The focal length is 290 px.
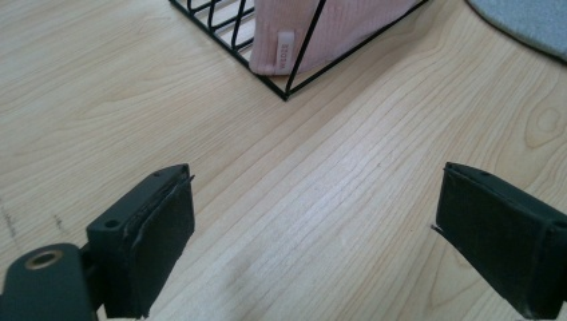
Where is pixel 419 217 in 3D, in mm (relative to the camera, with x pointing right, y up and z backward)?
(77, -32, -165)

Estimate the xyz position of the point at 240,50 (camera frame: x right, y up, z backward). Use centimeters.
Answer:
(-3.5, 8.9, -23.2)

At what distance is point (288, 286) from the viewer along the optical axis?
0.483 feet

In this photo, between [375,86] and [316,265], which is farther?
[375,86]

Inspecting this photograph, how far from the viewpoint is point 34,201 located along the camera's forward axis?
0.556 feet

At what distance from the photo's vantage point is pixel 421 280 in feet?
0.487

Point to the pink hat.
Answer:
(321, 27)

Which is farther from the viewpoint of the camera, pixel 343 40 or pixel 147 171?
pixel 343 40

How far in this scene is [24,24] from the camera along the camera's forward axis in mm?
248

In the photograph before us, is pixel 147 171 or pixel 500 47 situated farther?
pixel 500 47

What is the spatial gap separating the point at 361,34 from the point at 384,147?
0.099 metres

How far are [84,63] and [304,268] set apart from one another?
0.225 meters

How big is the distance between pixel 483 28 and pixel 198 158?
0.259 metres

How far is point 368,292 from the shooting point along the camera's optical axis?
5.75 inches

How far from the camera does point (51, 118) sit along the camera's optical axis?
0.654 ft

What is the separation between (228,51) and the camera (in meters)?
0.232

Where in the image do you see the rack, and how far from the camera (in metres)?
(288, 92), 0.204 metres

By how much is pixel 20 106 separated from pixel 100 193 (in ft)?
0.333

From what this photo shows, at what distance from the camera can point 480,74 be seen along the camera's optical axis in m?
0.220
